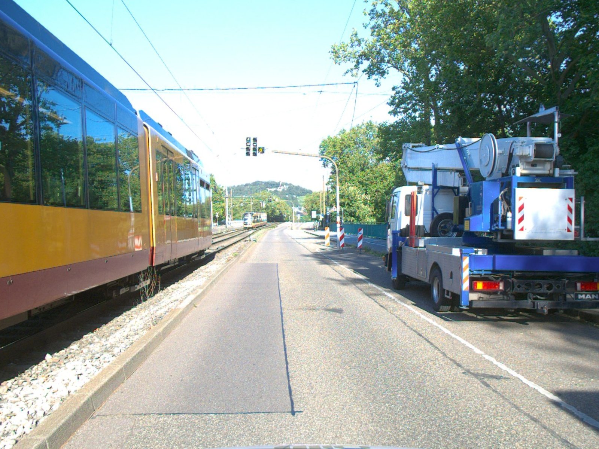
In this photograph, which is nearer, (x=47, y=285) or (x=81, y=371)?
(x=81, y=371)

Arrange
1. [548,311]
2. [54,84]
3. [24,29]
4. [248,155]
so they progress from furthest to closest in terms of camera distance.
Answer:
[248,155] → [548,311] → [54,84] → [24,29]

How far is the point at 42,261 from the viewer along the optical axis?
6307 millimetres

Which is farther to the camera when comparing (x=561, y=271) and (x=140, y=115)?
(x=140, y=115)

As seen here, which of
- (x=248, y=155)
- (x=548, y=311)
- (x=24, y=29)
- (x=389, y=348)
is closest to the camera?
(x=24, y=29)

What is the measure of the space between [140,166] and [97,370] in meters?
6.03

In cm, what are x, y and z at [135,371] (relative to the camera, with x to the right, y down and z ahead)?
(-167, 143, 615)

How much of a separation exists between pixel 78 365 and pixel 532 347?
546 cm

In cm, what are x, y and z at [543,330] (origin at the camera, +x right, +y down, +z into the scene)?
(363, 150, 904)

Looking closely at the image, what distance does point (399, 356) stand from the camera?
7.04 metres

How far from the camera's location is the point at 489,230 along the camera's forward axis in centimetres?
1004

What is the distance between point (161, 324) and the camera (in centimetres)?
825

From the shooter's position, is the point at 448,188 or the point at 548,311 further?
the point at 448,188

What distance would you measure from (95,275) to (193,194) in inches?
407

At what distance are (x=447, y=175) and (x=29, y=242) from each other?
32.3 ft

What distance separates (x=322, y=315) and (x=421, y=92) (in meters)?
21.0

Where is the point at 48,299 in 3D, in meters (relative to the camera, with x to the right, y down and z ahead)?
(-2.74, 0.78, 6.56)

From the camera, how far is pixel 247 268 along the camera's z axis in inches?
798

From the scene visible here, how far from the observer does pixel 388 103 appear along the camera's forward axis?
3505 centimetres

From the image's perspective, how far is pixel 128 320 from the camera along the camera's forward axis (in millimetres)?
9092

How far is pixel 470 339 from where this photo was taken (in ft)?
26.9

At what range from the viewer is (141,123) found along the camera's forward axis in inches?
453

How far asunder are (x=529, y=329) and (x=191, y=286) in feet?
24.8
